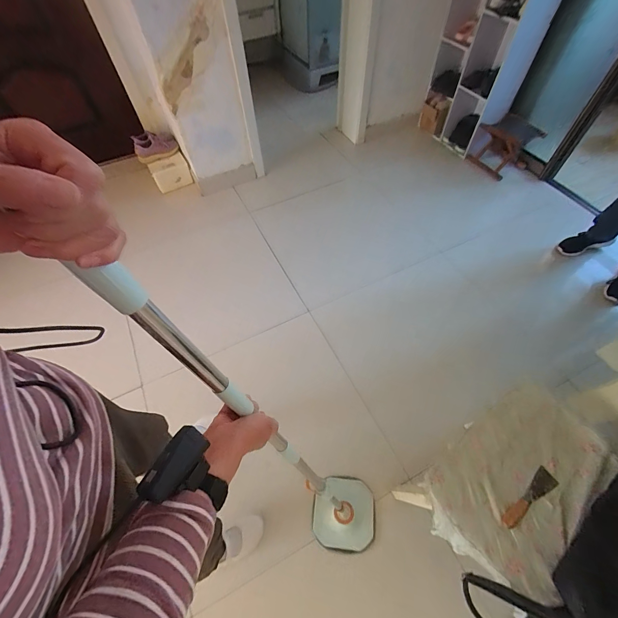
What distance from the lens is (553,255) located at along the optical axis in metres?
1.61

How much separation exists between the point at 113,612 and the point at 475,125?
103.23 inches

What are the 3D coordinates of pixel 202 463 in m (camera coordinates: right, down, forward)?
(-0.112, 0.163, 0.324)

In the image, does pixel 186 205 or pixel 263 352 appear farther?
pixel 186 205

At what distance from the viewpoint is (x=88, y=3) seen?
160.0 centimetres

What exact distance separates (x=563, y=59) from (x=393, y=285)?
1.29 metres

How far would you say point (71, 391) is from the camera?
0.34 metres

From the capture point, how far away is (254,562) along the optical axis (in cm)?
99.1

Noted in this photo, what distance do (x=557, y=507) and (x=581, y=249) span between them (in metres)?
1.43

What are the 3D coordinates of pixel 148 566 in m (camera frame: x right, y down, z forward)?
(-0.131, 0.210, 0.251)

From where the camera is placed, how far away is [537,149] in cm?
176.5

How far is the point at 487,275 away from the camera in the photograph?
63.15 inches

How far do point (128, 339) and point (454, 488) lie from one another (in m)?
1.38

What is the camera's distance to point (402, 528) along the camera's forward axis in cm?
100.6

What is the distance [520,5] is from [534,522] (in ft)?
6.72

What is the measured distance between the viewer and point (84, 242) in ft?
0.65

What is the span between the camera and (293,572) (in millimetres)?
983

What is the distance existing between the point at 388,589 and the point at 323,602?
0.665 feet

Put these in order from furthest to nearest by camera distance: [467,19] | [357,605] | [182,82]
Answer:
[467,19] → [182,82] → [357,605]

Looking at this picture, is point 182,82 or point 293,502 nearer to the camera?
point 293,502

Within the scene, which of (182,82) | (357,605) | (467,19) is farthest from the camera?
(467,19)

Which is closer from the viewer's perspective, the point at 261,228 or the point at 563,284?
the point at 563,284

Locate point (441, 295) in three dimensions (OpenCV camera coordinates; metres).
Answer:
(0.695, -0.073, 1.615)
